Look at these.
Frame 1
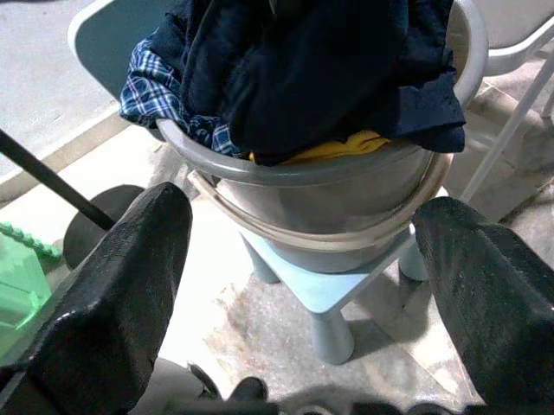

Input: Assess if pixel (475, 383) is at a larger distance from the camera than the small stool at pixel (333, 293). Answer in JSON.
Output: {"result": false}
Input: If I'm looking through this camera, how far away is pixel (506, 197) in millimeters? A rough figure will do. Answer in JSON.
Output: {"result_mm": 821}
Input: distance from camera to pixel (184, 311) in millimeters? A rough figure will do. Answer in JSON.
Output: {"result_mm": 852}
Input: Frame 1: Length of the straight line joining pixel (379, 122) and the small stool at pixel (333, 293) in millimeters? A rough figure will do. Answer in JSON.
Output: {"result_mm": 360}
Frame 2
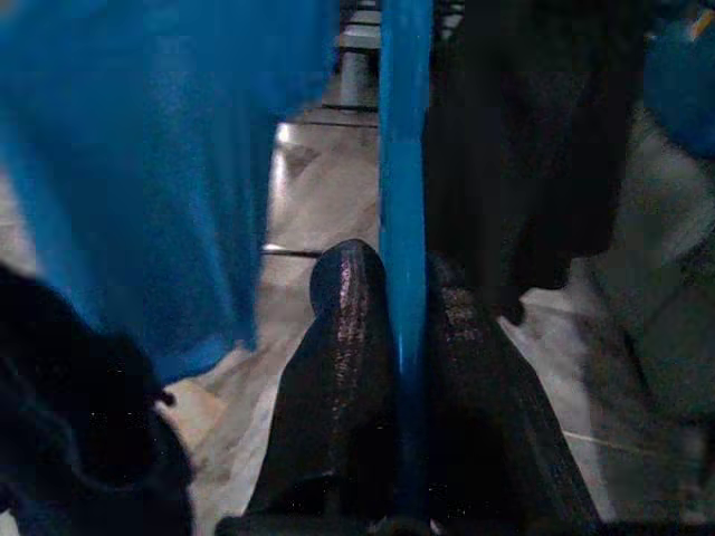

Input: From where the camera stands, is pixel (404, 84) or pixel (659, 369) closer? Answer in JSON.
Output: {"result": "pixel (404, 84)"}
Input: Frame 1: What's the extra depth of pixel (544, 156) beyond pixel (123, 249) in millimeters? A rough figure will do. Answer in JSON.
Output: {"result_mm": 783}
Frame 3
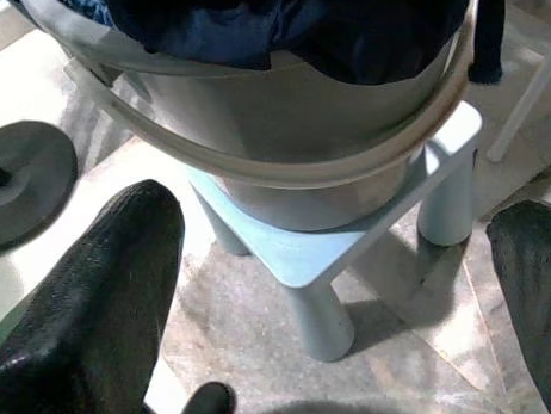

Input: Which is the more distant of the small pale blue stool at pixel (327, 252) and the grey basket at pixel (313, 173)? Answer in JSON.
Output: {"result": "small pale blue stool"}
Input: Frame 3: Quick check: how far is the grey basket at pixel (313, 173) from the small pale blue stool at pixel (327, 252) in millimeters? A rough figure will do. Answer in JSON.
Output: {"result_mm": 203}
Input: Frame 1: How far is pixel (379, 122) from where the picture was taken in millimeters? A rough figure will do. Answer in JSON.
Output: {"result_mm": 225}
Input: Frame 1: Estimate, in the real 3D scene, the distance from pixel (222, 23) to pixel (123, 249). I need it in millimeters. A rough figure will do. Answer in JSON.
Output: {"result_mm": 192}
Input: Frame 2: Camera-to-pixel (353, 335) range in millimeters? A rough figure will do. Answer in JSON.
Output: {"result_mm": 63}
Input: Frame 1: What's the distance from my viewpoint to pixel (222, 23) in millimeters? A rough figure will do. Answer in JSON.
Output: {"result_mm": 217}
